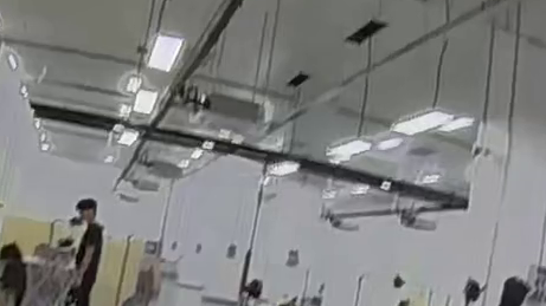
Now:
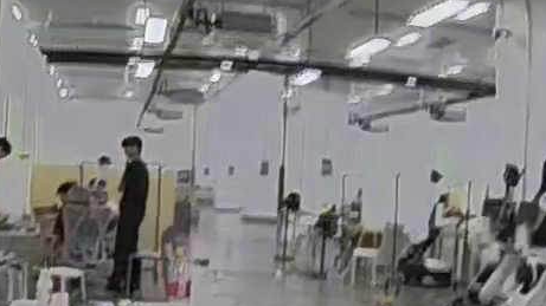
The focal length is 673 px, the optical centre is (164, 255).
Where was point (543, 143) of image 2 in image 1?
[507, 262]
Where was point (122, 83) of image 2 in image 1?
[104, 147]
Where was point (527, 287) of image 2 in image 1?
out of view
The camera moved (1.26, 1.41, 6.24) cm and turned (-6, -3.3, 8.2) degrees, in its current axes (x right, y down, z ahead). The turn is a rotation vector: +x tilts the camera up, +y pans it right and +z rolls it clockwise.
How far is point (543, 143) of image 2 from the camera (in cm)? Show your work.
In image 1: (507, 262)
Lens distortion: too large to triangulate
Estimated depth ≈ 609.1 cm
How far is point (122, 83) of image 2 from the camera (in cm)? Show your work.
In image 1: (104, 147)
Lens distortion: small
Without the rotation = (104, 147) rotated by (6, 3.3, -8.2) degrees = (122, 81)
Parallax in y = 81 − 83 = -2 px, too small to triangulate
Estimated depth ≈ 835.5 cm
